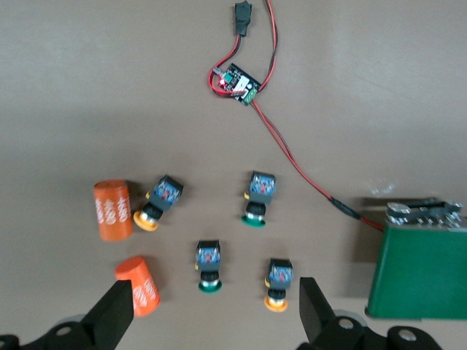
how far r the fingers from the orange cylinder seen at (111, 192)
Report lengths in centimeters. A rough figure will do. Digits only.
28
distance gripper fingertips→the small circuit board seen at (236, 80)? Report lengths in centimeters. A rough figure will do. Digits only.
28
